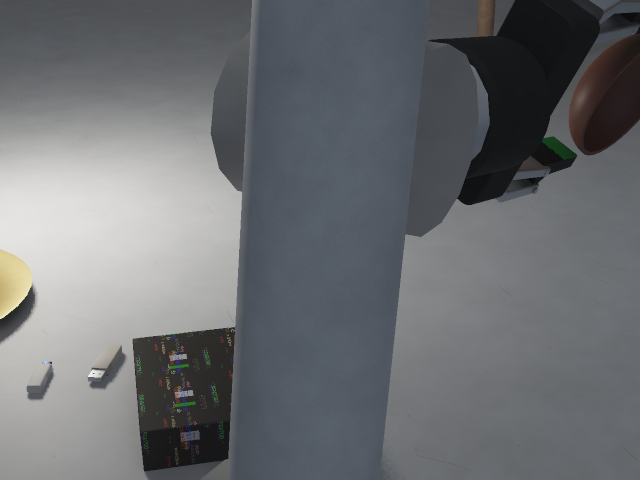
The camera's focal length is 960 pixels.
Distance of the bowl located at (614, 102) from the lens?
67.2cm
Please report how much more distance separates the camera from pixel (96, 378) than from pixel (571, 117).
17.7cm
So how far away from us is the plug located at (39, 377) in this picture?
79.9cm
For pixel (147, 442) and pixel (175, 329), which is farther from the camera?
pixel (175, 329)
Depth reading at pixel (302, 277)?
35.7cm
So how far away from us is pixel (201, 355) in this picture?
77.6cm
